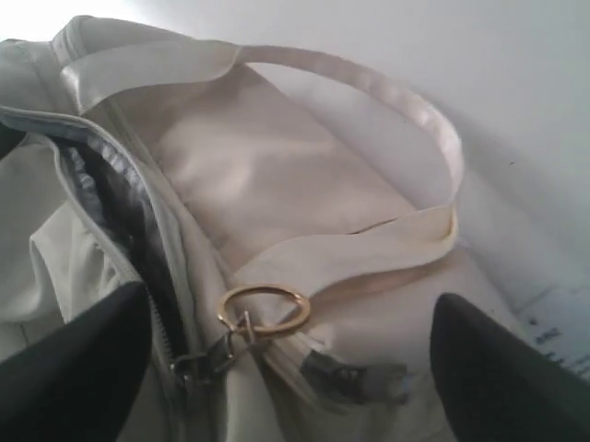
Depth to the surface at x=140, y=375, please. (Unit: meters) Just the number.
0.11
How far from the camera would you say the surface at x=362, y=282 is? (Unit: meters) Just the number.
0.18
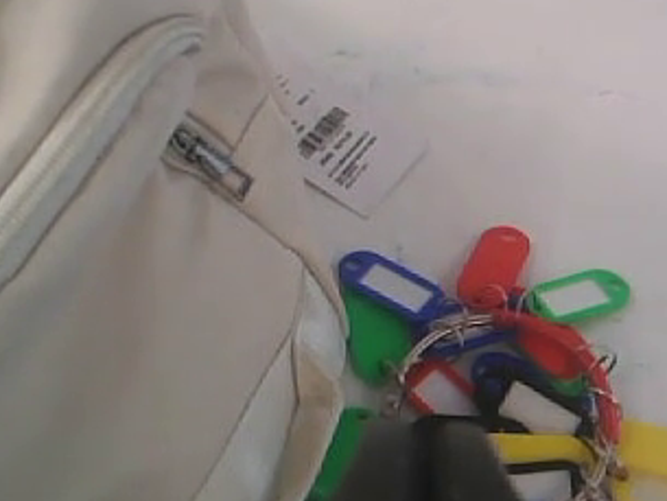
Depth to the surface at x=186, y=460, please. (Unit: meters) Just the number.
0.35
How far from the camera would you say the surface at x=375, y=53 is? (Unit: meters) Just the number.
0.51
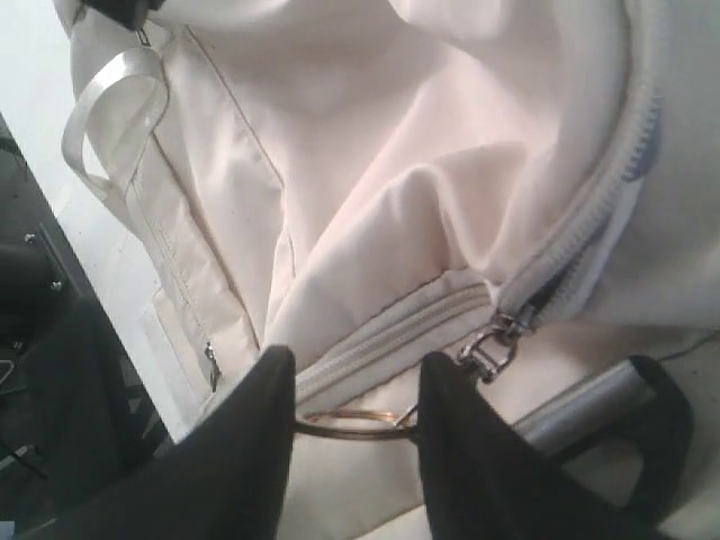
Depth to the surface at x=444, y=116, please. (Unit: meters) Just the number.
0.26
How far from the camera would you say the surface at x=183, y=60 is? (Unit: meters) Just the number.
0.34
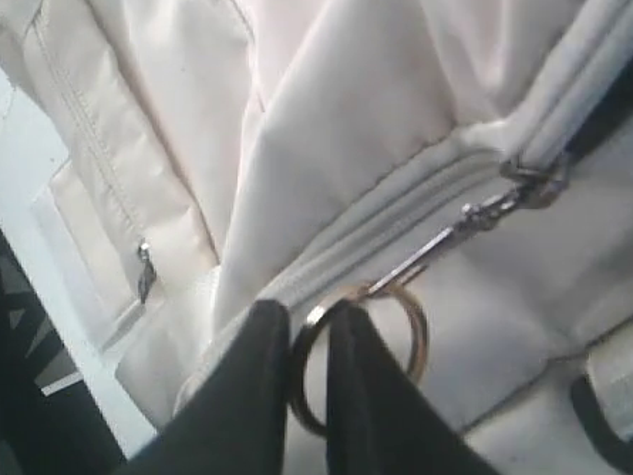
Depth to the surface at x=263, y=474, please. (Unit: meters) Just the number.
0.07
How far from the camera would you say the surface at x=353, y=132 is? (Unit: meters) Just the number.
0.21
